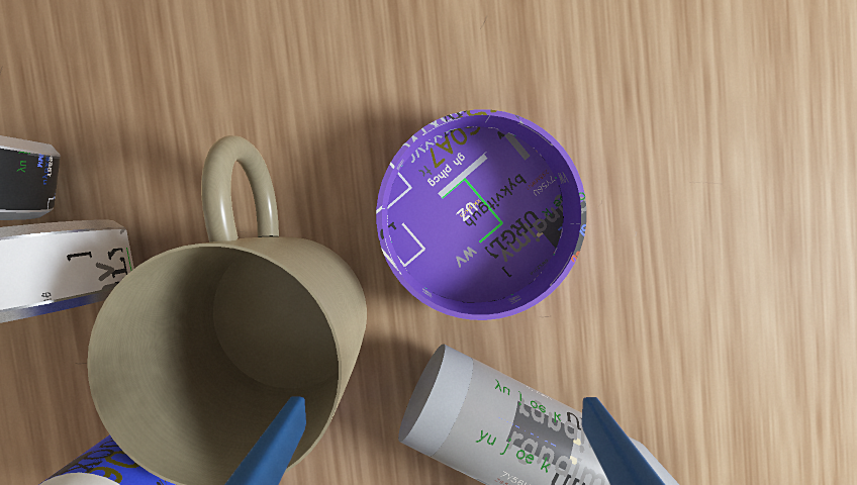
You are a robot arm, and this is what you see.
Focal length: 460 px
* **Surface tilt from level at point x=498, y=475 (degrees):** 26
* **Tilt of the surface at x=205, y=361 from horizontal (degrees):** 87
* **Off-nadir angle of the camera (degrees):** 4
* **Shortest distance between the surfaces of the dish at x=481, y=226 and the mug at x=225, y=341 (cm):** 2.0
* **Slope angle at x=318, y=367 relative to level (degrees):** 0
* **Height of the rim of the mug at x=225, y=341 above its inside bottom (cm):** 8.5
